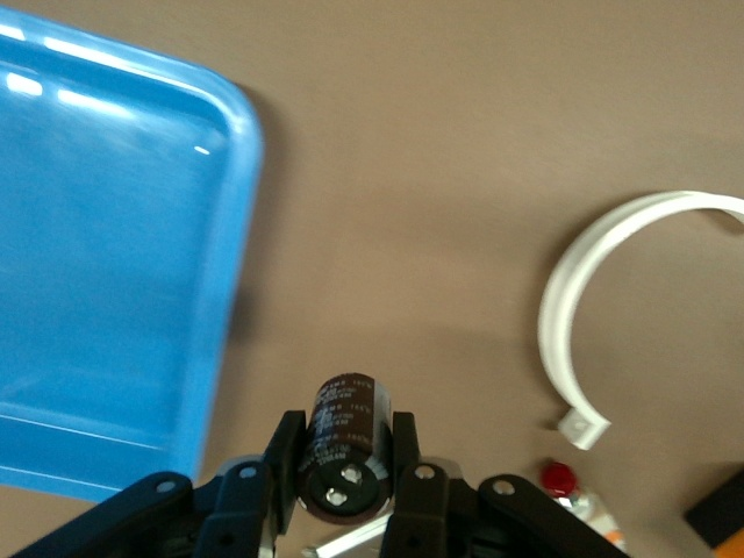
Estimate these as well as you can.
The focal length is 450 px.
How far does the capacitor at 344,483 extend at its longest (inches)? 2.0 in
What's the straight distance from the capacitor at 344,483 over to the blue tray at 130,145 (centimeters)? 22.0 cm
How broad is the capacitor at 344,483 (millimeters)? 26 mm
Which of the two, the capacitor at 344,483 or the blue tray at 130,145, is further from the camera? the blue tray
